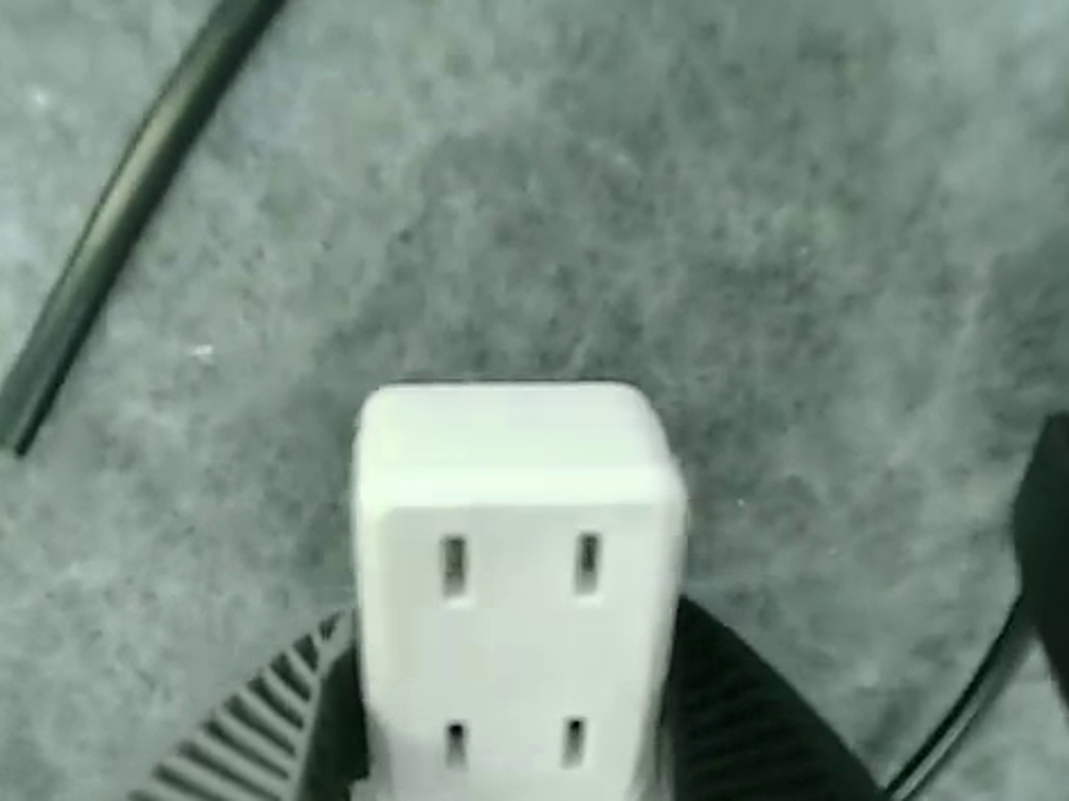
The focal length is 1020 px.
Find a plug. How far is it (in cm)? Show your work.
Location: (518, 507)
Endpoints: (362, 620), (670, 620)
Size in the image = 670 − 362 = 308 px
Physical size ≈ 3.0 cm
Depth = focal length × physical size ÷ size in the image = 1020 × 3.0 ÷ 308 = 9.9 cm
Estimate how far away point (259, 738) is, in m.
0.097
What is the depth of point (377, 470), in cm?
9.4
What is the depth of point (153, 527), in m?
0.120
